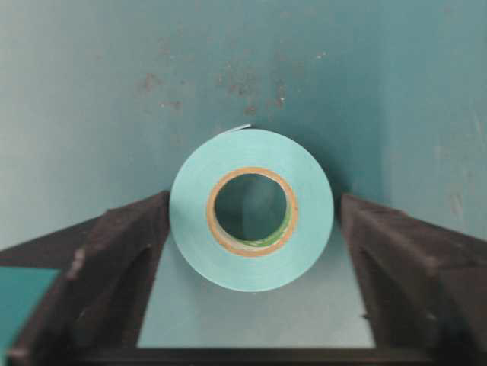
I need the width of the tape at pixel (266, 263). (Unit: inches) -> 2.2
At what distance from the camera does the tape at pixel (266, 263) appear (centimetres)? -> 16.8
